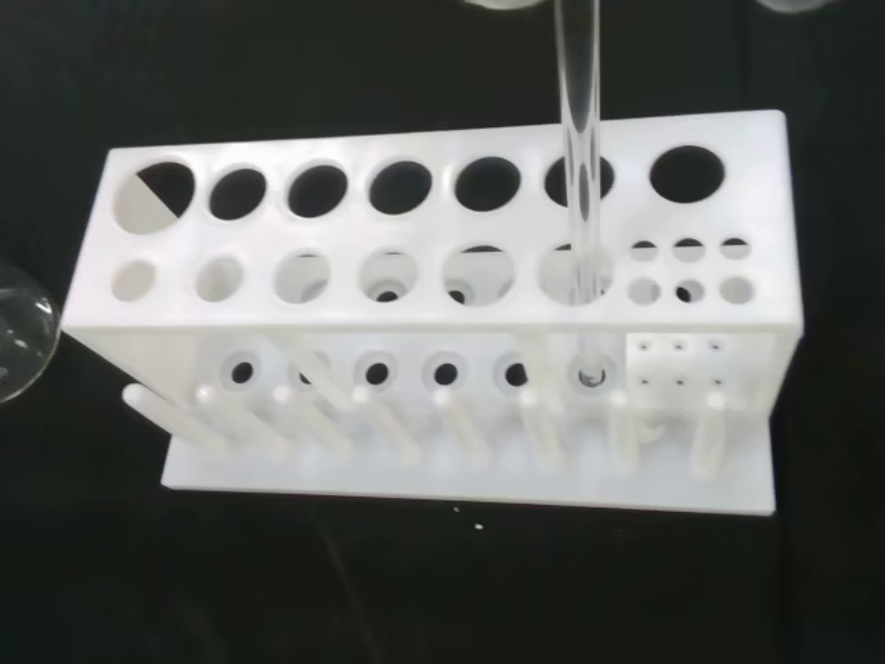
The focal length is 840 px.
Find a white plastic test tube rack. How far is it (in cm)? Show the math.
Location: (318, 321)
Edges: (65, 312), (801, 312)
Size in pixels = 801 - 65 = 736 px
True size ~ 22.5 cm
Distance = focal length * true size / size in pixels = 840 * 22.5 / 736 = 25.7 cm
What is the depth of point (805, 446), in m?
0.30
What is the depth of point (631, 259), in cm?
24.3
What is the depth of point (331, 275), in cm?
26.3
